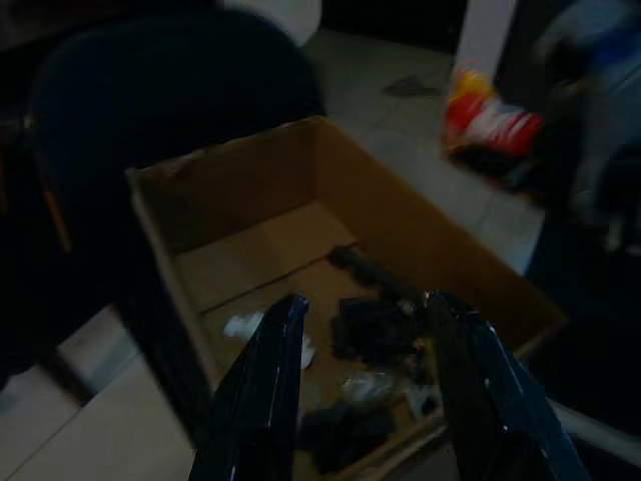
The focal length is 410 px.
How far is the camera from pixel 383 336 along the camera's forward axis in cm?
48.8

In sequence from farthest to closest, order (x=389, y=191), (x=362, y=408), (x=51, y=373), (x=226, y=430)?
(x=51, y=373), (x=389, y=191), (x=362, y=408), (x=226, y=430)

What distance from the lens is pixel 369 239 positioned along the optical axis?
628 mm

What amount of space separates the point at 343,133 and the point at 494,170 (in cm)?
33.4

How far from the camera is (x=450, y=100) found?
1.114 feet

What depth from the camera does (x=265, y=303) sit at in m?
0.580

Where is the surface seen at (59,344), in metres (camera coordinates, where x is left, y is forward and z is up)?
(0.629, 0.951, -0.243)

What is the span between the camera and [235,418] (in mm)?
68

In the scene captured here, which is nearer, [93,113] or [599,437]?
[93,113]

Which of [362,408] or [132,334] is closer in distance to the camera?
[362,408]

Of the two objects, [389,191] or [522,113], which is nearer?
[522,113]

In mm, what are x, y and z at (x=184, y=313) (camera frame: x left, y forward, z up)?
(129, 371, -66)

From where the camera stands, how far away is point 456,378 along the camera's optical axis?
0.087m

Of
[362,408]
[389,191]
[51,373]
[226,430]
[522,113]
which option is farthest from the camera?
[51,373]

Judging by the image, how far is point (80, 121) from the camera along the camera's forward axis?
19.32 inches

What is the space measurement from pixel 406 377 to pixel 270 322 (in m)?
0.424

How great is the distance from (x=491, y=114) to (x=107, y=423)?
915 millimetres

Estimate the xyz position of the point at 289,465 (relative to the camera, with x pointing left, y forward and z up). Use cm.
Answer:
(0.7, 7.8, -4.3)

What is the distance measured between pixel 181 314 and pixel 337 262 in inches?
11.60

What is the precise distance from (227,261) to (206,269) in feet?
0.111

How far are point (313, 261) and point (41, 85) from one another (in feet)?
1.347

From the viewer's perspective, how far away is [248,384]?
0.073m

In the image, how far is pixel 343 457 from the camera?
1.285 feet
